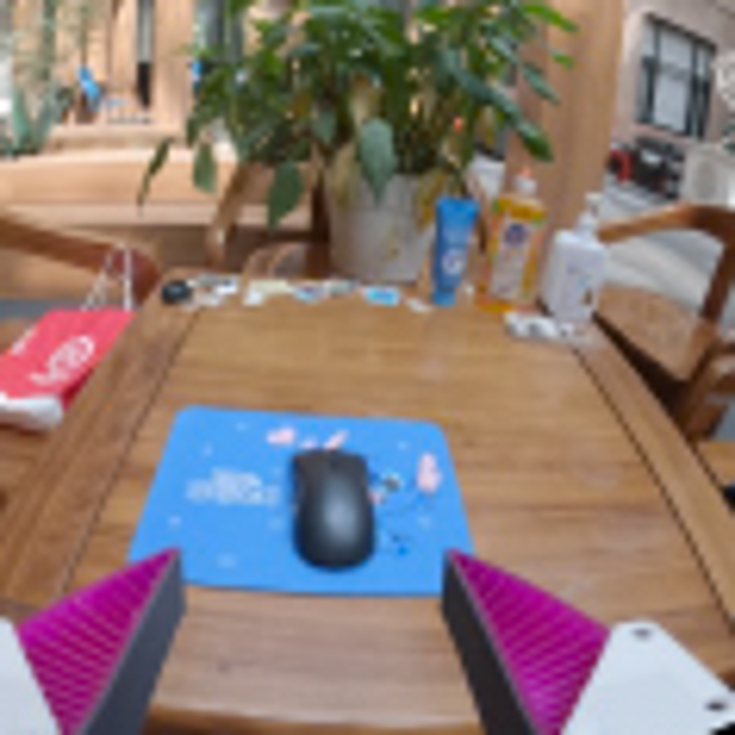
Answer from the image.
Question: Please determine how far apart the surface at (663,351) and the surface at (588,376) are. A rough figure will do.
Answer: roughly 0.65 m

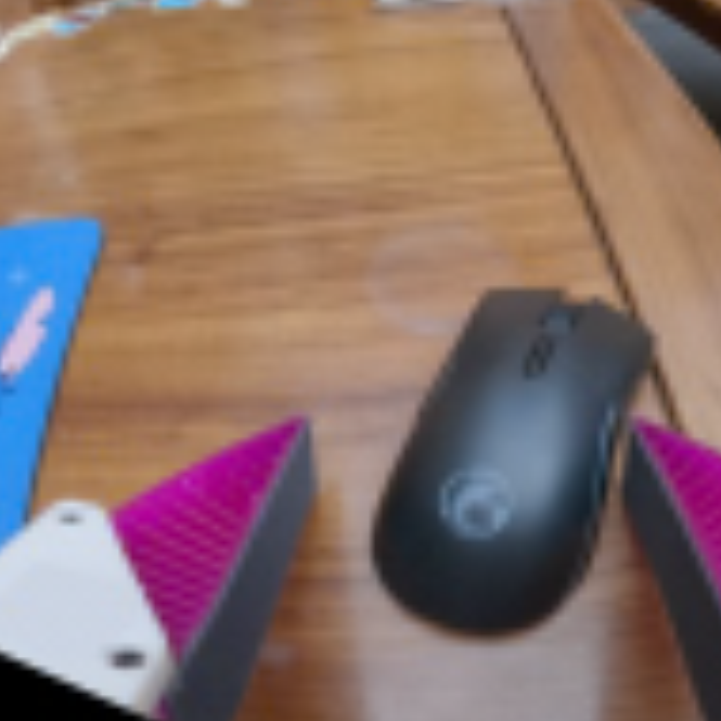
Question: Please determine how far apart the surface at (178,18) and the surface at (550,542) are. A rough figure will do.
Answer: roughly 0.50 m

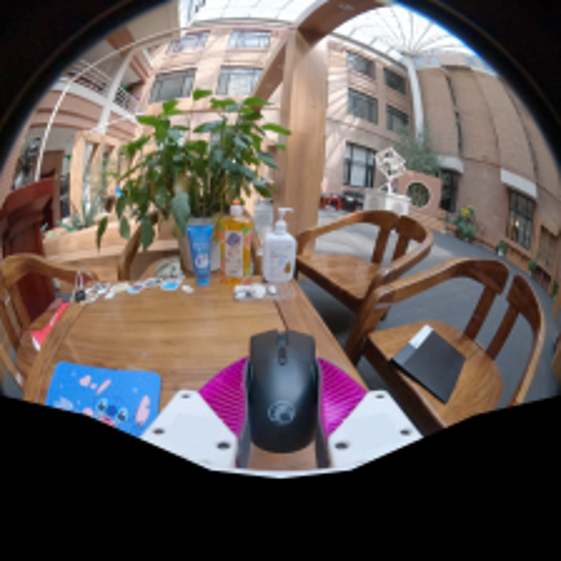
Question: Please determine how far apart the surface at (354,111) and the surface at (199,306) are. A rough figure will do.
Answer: roughly 8.05 m

